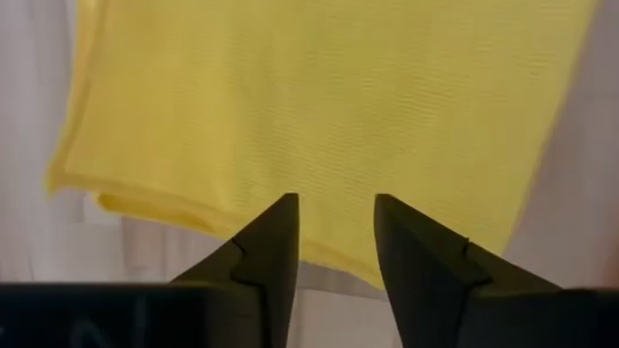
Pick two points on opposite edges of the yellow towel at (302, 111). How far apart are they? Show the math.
Actual span ~ 21.2 cm
Edges: (69, 111), (554, 111)
Span in the image = 554 - 69 = 485 px
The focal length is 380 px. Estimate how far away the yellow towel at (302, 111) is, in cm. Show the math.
Distance from the camera = focal length * actual span / span in the image = 380 * 21.2 / 485 = 16.6 cm
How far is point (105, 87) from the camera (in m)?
0.177
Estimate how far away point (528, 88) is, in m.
0.136
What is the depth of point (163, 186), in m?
0.178
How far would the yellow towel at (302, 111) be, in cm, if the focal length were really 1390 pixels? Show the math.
Distance from the camera = focal length * actual span / span in the image = 1390 * 21.2 / 485 = 60.8 cm
